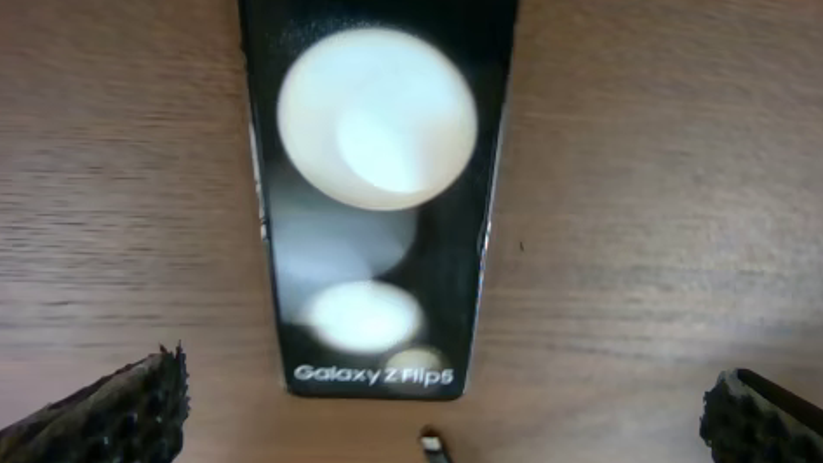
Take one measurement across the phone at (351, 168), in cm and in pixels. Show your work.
Actual span ≈ 7.2 cm
Edges: (254, 165), (495, 173)
Apparent span = √((495 - 254)² + (173 - 165)²) = 241 px
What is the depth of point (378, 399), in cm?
22.3
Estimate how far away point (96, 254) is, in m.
0.191
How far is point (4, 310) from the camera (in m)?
0.202
